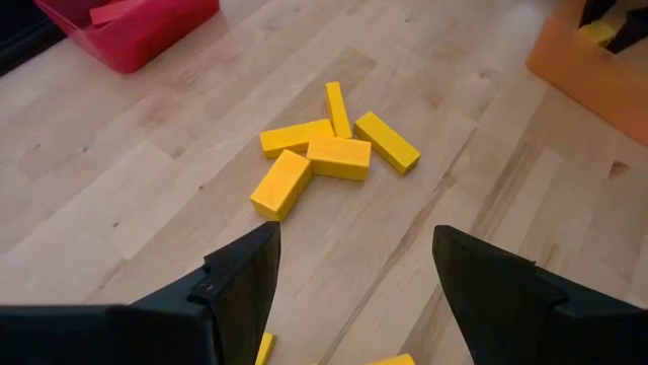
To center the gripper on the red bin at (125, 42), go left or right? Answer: left
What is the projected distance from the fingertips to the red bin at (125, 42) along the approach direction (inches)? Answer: 11.8
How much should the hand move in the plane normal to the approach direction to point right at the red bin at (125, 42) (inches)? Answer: left by 9.4, then up by 3.3
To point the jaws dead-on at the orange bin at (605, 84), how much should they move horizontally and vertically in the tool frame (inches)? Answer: right by 11.5, then up by 1.5
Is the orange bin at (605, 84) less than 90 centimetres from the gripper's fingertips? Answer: yes
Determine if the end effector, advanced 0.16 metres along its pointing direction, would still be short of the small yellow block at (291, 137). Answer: yes
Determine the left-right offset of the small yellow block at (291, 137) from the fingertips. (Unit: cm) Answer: left by 4.8
